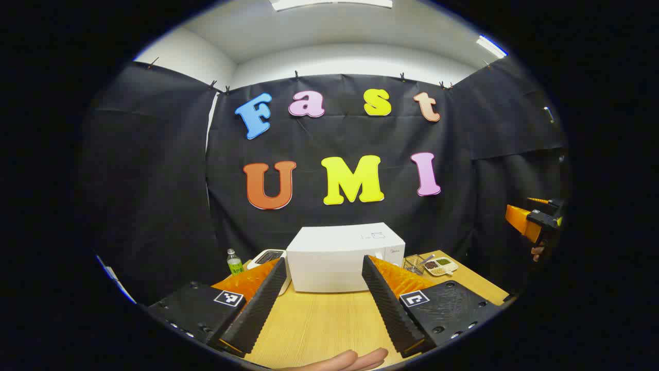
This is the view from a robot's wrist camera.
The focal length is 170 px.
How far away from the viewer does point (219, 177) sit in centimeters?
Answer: 81.0
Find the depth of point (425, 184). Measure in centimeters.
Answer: 82.4
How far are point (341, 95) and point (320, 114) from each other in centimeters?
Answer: 21.3
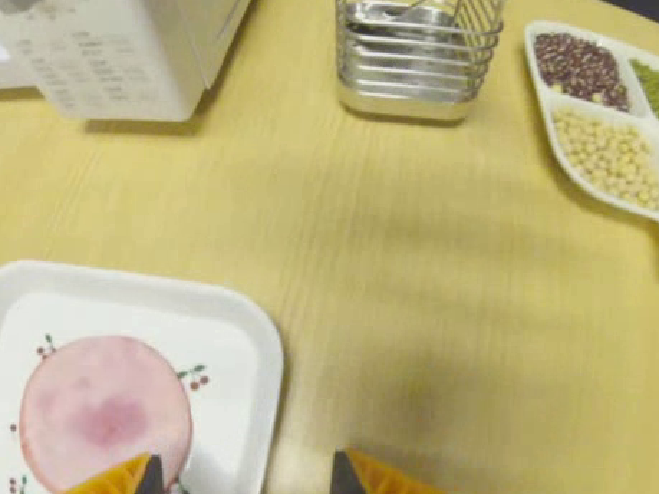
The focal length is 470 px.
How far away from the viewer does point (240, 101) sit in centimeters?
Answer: 24.7
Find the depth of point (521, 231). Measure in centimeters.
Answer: 21.4
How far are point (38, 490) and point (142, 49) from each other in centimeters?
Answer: 22.2
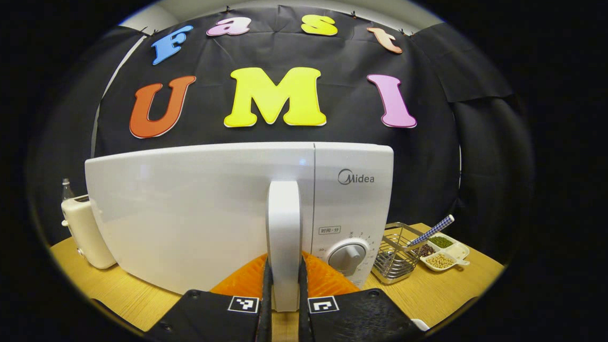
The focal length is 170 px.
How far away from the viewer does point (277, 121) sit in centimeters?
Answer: 51.5
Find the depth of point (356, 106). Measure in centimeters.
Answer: 53.5
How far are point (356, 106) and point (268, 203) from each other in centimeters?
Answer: 55.7
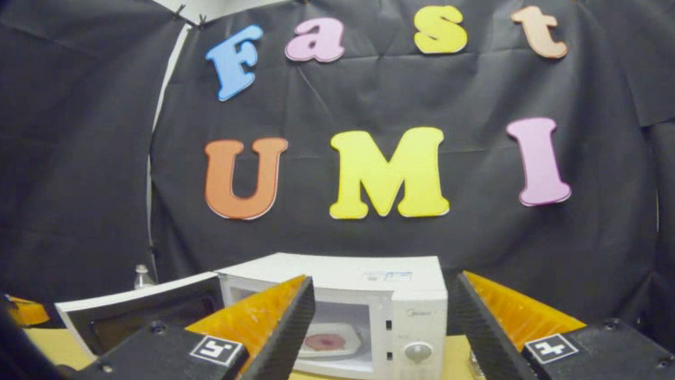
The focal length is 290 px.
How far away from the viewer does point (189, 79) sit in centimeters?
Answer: 91.4
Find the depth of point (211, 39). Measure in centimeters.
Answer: 92.1
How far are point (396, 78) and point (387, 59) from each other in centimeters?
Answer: 8.7
